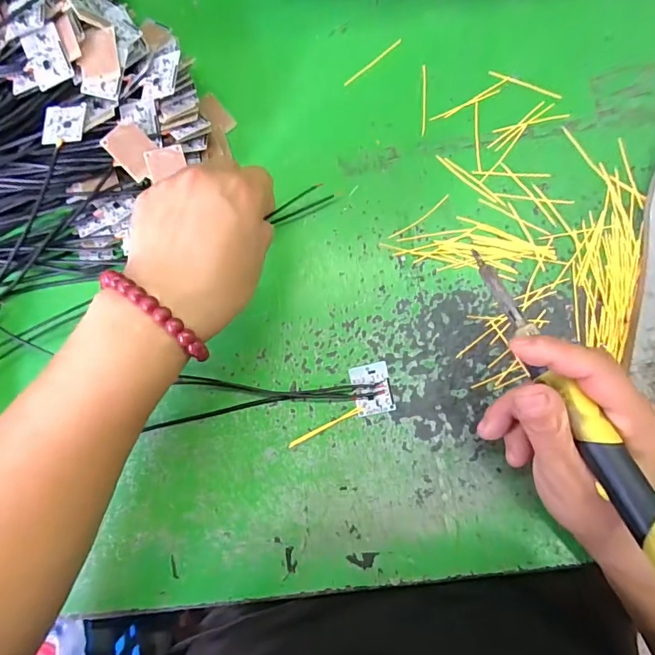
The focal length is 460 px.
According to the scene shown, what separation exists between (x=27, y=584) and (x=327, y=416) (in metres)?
0.17

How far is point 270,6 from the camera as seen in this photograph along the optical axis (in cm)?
34.1

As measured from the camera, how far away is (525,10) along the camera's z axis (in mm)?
327

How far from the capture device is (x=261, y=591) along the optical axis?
28.6 centimetres

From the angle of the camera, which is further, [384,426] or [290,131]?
[290,131]

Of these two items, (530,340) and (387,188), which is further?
(387,188)

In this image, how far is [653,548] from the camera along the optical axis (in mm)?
195

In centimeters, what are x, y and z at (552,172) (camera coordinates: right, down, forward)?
(15.3, -10.5, 31.0)

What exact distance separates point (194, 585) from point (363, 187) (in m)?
0.28

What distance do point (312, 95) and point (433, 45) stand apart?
0.09 metres

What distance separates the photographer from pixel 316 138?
327 millimetres

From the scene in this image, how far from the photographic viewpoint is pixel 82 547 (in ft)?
0.77

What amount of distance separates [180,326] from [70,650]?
10.59 inches

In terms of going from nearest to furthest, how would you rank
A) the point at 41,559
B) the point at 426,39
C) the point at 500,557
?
the point at 41,559 → the point at 500,557 → the point at 426,39

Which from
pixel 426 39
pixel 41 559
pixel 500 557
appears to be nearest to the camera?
pixel 41 559

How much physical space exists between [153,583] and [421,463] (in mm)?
186

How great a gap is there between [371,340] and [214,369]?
106 mm

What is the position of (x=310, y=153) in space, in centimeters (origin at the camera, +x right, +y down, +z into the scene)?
(-1.2, -12.4, 32.5)

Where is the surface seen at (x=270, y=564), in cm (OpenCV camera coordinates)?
(-3.6, 14.9, 28.7)

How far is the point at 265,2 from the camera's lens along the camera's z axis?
34.2 centimetres

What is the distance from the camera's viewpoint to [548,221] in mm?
307

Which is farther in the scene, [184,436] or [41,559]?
[184,436]

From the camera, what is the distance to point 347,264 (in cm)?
31.0
